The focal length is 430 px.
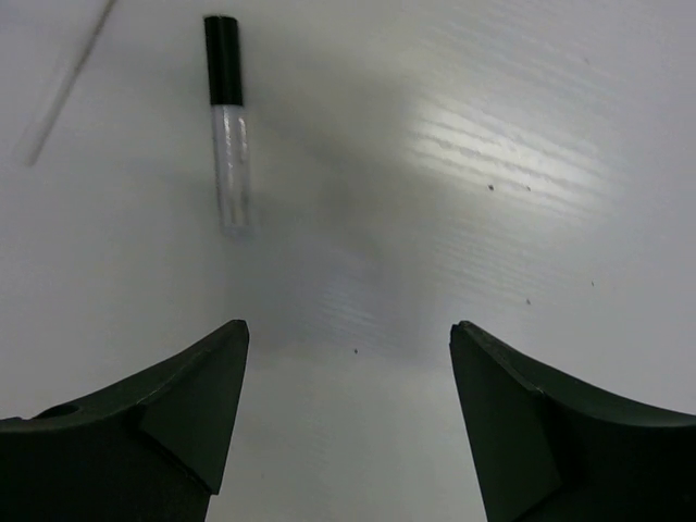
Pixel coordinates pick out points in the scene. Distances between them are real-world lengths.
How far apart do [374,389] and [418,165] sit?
117 mm

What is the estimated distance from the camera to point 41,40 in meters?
0.18

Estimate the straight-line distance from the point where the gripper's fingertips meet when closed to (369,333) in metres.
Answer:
0.07

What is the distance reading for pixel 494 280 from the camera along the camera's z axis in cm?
20.4

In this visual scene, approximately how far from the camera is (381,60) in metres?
0.18

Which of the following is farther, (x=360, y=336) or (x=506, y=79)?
(x=360, y=336)

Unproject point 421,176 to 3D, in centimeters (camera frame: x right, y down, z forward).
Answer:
(2.9, -4.0, 19.1)

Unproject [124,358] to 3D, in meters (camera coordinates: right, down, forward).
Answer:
(-0.125, 0.050, 0.229)

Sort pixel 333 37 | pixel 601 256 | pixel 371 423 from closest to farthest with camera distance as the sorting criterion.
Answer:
pixel 333 37
pixel 601 256
pixel 371 423

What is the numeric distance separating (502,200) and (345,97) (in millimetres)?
83

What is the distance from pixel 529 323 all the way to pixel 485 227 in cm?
5.4

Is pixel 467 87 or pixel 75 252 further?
pixel 75 252

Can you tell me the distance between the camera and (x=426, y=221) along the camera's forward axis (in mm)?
197

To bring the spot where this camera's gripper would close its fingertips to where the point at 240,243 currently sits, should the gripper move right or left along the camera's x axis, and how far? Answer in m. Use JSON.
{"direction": "left", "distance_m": 0.052}

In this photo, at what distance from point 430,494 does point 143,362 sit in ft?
0.58

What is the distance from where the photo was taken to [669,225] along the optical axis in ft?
0.63

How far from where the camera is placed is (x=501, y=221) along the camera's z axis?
19.5 cm

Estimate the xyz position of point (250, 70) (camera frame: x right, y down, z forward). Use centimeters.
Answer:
(-4.5, -8.4, 18.2)

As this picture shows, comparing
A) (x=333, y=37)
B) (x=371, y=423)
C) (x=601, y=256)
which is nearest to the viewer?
(x=333, y=37)

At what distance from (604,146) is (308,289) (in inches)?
5.81

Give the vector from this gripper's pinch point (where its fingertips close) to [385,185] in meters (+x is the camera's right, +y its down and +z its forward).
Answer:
(0.016, -0.058, 0.044)

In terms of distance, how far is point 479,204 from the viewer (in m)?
0.19

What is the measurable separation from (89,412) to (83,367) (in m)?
0.19

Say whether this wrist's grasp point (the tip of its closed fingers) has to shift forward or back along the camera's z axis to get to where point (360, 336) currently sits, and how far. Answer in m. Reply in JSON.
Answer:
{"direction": "forward", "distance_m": 0.068}

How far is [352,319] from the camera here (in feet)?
0.70

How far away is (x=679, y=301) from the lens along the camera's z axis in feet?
0.66

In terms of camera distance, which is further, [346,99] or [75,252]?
[75,252]
